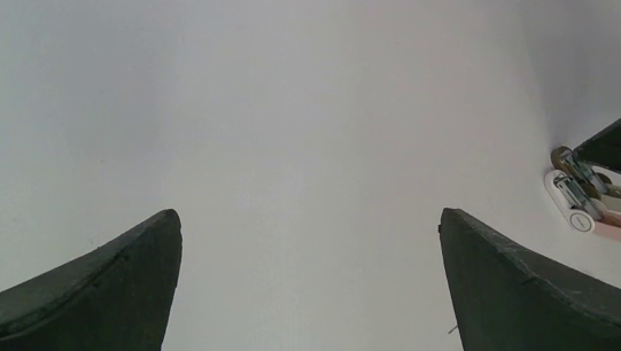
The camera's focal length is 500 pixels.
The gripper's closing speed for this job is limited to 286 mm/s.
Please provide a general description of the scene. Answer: The view shows a mostly bare, pale surface with two dark gripper fingers entering from the lower corners. At the right edge, a cluster of small items with white, brown and pinkish parts is partly visible beside a dark shape.
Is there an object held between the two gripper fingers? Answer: No, nothing is held between the gripper fingers.
Does the camera see the spot at pixel <247, 295> from a shorter distance than the point at <594, 209>? Answer: Yes
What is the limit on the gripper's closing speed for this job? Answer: The gripper's closing speed is limited to 286 mm/s.
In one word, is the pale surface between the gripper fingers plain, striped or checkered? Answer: Plain
